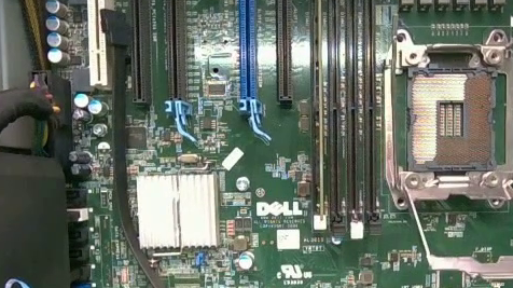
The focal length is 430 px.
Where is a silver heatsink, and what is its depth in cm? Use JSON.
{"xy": [176, 203], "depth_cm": 23.9}
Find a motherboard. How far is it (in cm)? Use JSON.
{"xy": [351, 148], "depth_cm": 24.4}
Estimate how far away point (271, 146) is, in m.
0.246
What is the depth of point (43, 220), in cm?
20.3
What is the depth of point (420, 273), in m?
0.251
